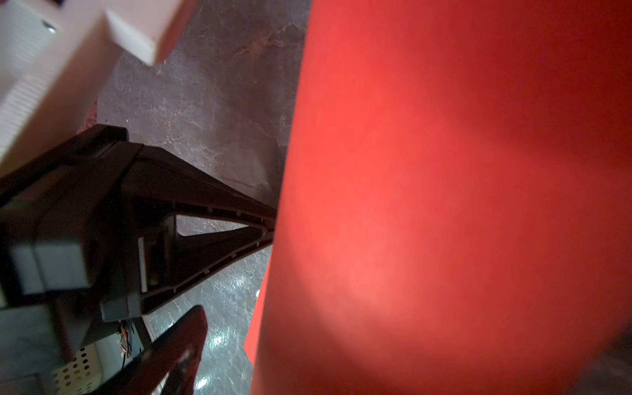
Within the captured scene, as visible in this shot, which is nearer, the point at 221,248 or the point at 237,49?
the point at 221,248

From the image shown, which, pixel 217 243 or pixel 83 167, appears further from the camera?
pixel 217 243

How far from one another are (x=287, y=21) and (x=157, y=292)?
0.15 metres

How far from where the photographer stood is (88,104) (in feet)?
0.29

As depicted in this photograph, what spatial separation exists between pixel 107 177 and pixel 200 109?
13.0 centimetres

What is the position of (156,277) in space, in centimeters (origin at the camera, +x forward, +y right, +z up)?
(10.3, -7.2, -3.6)

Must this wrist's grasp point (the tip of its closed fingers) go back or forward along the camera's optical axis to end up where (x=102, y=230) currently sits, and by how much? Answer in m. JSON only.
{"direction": "back", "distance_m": 0.023}

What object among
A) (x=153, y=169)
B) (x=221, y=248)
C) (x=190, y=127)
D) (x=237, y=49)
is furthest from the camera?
(x=190, y=127)

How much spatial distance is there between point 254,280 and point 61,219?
12.2 cm

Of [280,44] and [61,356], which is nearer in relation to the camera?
[61,356]

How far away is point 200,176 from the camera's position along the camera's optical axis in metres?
0.11

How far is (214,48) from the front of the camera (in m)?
0.17

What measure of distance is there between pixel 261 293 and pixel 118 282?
89 millimetres

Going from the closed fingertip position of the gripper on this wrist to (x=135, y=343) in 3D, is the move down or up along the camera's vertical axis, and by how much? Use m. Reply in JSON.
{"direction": "down", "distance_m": 0.159}

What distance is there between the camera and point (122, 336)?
0.35 meters

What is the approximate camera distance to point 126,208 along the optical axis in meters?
0.08

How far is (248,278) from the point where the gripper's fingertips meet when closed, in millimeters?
91

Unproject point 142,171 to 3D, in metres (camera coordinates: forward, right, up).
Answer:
(0.090, -0.070, 0.008)

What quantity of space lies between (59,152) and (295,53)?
0.382 feet

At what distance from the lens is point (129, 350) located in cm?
34.1

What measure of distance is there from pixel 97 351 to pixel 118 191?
0.44 metres

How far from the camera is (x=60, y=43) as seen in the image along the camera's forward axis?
6.2 centimetres

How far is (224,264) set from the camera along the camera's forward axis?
12.4cm

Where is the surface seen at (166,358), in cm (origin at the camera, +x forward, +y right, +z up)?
(7.2, -4.8, -5.0)

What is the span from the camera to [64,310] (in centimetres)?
6.7

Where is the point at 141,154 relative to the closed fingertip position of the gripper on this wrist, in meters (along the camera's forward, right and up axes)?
(0.006, -0.079, 0.067)

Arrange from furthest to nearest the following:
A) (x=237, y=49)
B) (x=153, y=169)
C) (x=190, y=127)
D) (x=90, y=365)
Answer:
1. (x=90, y=365)
2. (x=190, y=127)
3. (x=237, y=49)
4. (x=153, y=169)
